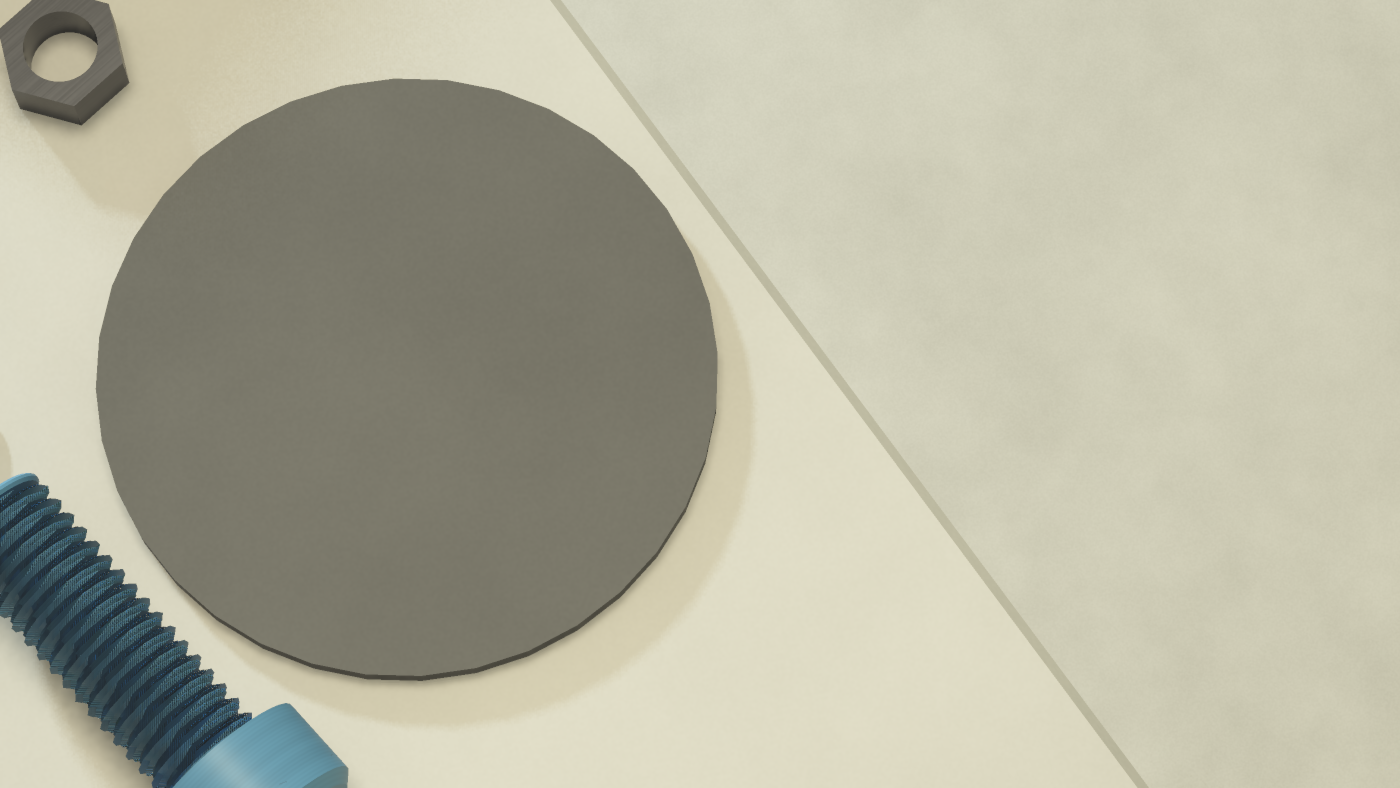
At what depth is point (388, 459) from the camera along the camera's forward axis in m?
0.704

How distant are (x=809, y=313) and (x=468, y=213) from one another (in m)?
0.653

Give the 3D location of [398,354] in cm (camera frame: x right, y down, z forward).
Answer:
(-5.1, -0.7, 70.9)

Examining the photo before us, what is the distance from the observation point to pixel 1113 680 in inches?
52.49

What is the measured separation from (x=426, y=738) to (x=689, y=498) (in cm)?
5.9

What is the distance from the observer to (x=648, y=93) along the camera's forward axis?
138.4 centimetres

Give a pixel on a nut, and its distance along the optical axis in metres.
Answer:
[78, 90], 0.715 metres

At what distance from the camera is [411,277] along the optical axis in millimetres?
713

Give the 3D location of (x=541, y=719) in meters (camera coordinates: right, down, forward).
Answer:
(-0.026, 0.054, 0.697)

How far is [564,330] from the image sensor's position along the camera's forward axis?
2.332 feet

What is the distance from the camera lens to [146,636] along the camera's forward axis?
0.678 m

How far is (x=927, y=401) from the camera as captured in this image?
135.7 centimetres

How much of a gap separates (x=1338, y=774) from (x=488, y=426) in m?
0.673

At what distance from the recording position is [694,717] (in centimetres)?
69.7
